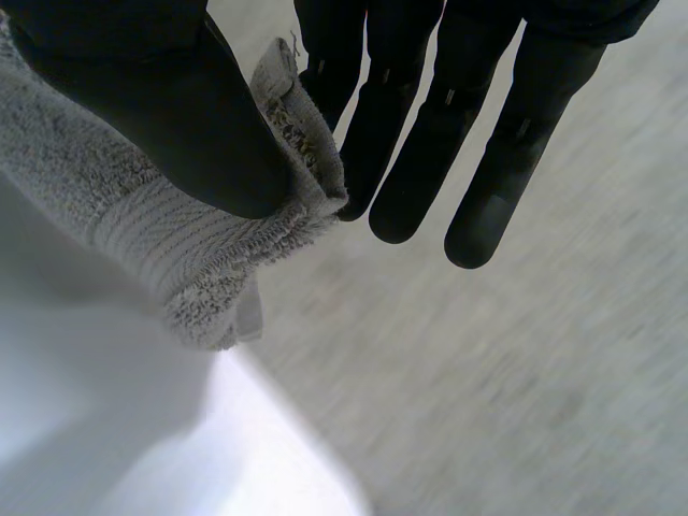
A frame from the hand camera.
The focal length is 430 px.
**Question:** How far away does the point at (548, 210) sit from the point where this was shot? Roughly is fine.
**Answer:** 50cm

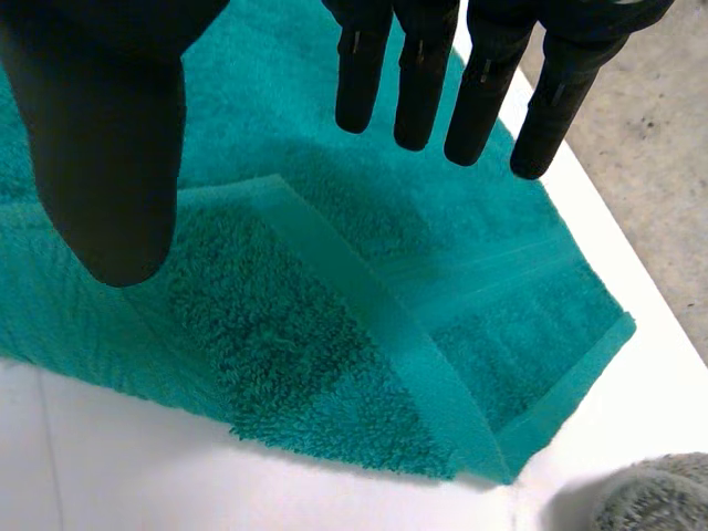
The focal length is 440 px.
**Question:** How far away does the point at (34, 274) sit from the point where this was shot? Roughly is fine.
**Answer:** 11cm

